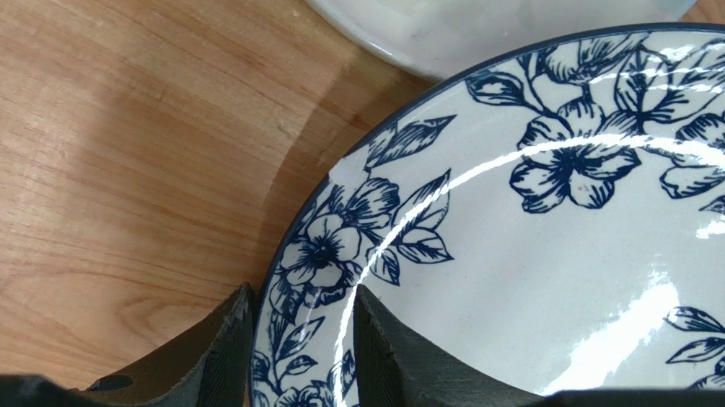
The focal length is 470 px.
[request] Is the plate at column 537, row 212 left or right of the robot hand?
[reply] Pretty sure it's right.
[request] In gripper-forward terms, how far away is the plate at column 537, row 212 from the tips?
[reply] 0.017 metres from the fingertips.
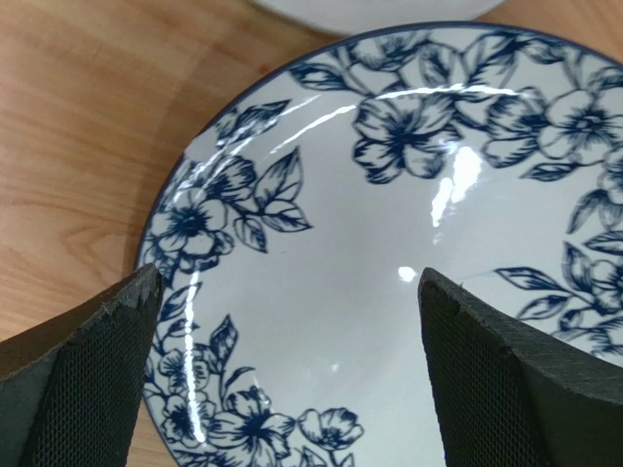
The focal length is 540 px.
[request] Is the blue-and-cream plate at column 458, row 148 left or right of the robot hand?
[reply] Pretty sure it's right.
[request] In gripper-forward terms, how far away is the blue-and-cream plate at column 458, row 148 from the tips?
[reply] 0.051 metres from the fingertips.
